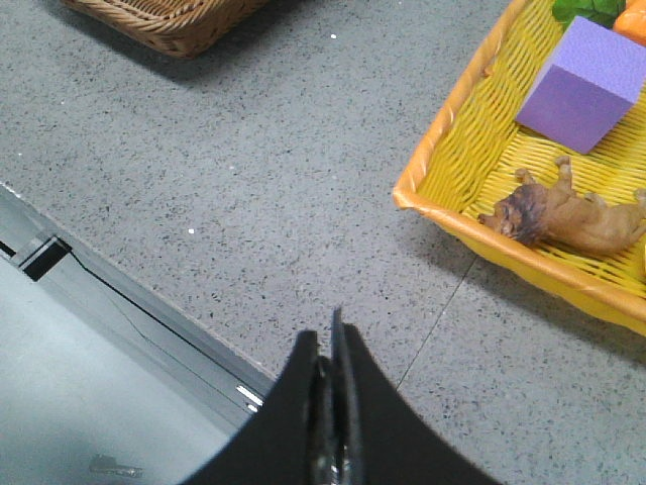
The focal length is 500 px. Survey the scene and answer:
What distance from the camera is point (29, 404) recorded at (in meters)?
1.11

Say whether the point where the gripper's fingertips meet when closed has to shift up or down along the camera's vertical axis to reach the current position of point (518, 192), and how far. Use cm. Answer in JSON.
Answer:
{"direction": "up", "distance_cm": 5.7}

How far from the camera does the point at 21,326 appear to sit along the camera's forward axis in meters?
1.21

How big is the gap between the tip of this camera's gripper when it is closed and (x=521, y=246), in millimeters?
183

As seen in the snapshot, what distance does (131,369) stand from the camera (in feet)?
3.76

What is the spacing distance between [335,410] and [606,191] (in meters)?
0.34

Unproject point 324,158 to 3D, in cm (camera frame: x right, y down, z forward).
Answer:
(0.4, -5.7, 39.0)

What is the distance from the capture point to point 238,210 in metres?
0.36

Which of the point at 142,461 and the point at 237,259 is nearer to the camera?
the point at 237,259

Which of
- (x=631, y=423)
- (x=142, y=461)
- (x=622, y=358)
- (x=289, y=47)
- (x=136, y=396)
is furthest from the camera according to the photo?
(x=136, y=396)

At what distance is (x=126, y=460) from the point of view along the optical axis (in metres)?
1.04

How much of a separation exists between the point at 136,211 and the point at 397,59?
26.4cm

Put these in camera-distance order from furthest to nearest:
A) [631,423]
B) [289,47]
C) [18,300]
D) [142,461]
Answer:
[18,300] → [142,461] → [289,47] → [631,423]

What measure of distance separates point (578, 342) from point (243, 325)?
0.681 ft

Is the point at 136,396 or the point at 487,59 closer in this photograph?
the point at 487,59

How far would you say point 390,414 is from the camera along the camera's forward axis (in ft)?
0.25

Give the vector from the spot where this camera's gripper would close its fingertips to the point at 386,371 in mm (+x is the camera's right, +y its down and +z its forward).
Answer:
(37, 52, 183)

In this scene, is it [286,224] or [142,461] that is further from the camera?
[142,461]

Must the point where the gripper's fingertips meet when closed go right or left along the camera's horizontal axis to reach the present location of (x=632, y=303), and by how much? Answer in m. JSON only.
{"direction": "right", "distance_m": 0.151}

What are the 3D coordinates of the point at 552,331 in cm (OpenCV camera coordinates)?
(14.5, 6.3, 31.1)

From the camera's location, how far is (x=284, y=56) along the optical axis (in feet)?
1.50

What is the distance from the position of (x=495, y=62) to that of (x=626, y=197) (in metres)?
0.14

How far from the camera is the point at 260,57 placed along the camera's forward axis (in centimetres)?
45.6

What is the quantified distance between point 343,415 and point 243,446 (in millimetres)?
23

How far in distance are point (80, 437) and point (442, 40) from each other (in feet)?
3.49

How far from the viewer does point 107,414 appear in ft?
3.59

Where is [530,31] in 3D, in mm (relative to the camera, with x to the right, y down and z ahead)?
(169, -159, 403)
